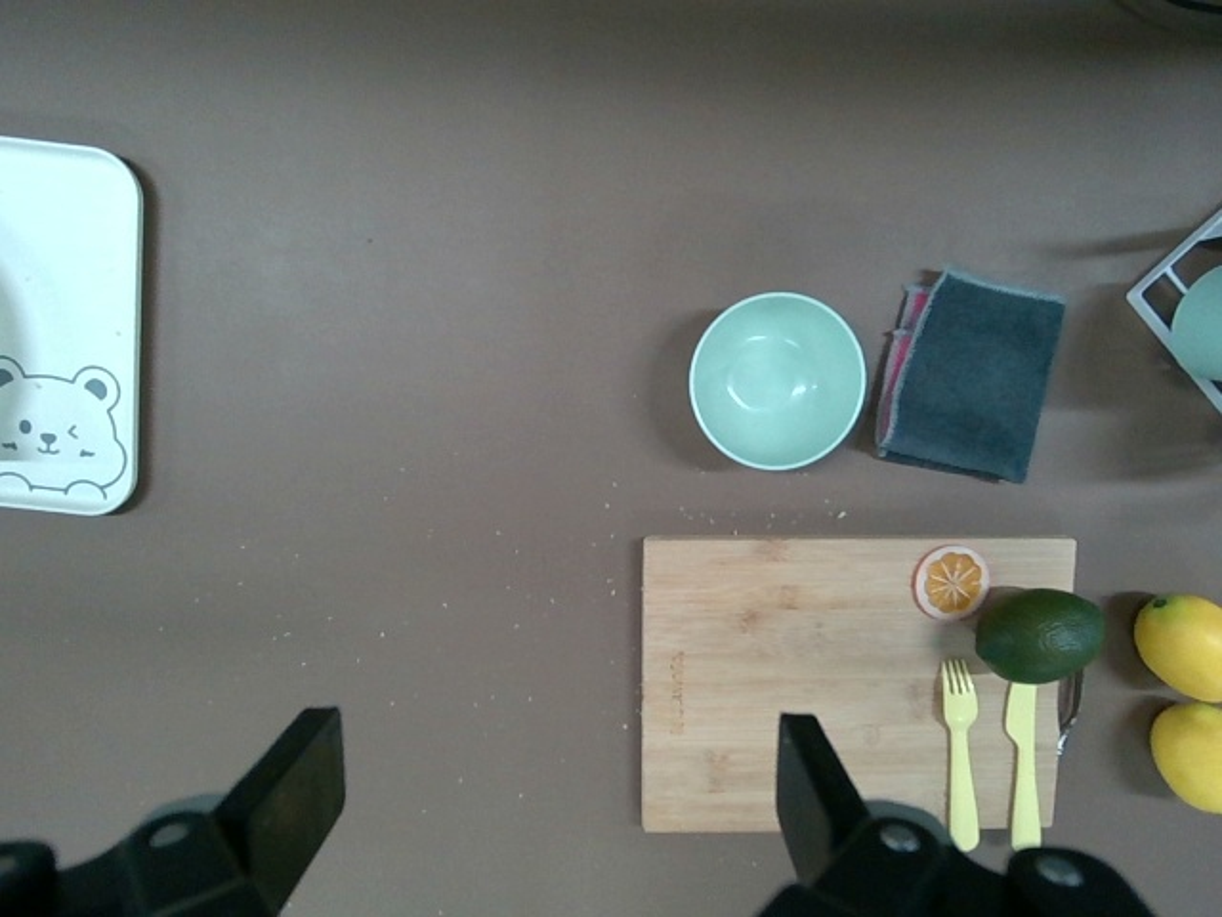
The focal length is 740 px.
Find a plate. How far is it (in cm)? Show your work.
Pixel: (69, 199)
Edge pixels: (70, 146), (70, 512)
Size in pixels = 512 - 146 = 366 px
Actual size ≈ 26.7 cm
Depth = focal length · actual size / size in pixels = 740 · 26.7 / 366 = 54.0 cm
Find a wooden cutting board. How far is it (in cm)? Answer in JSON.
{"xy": [766, 629], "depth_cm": 56.0}
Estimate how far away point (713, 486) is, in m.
0.561
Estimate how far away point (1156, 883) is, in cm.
60.3
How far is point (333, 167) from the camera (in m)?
0.530
